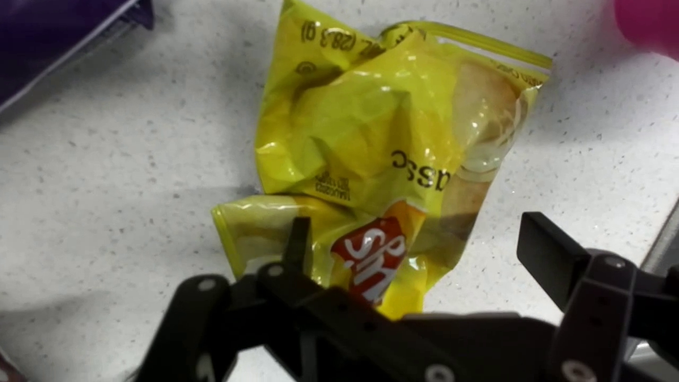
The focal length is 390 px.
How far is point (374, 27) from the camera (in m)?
0.157
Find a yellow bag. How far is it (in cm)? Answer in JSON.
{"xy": [366, 127], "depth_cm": 13.2}
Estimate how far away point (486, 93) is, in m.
0.135
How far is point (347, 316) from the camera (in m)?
0.089
